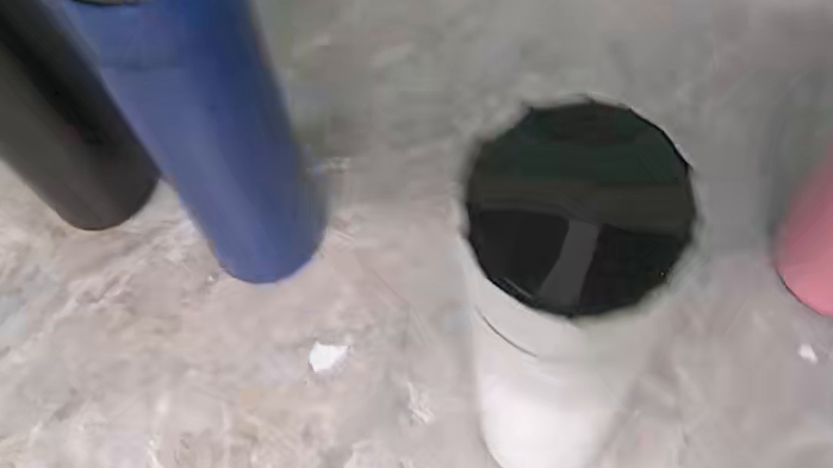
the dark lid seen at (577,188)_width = 5.7 cm
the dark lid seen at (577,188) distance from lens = 20.8 cm
